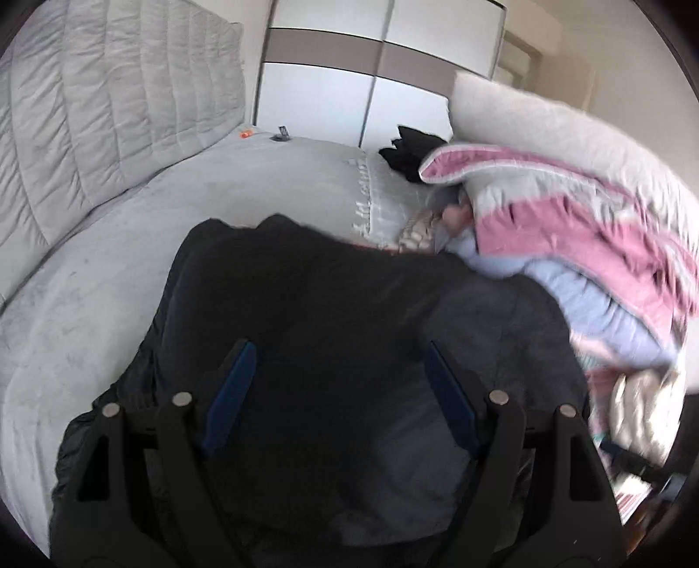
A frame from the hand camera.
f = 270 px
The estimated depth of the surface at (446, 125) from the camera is 1.707 metres.
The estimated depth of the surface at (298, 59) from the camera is 1.525 metres.
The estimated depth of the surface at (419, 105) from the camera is 1.645 metres.
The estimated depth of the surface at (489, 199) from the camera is 0.371 metres.
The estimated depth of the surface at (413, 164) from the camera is 0.951 metres.
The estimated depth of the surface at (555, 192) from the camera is 0.313 metres.
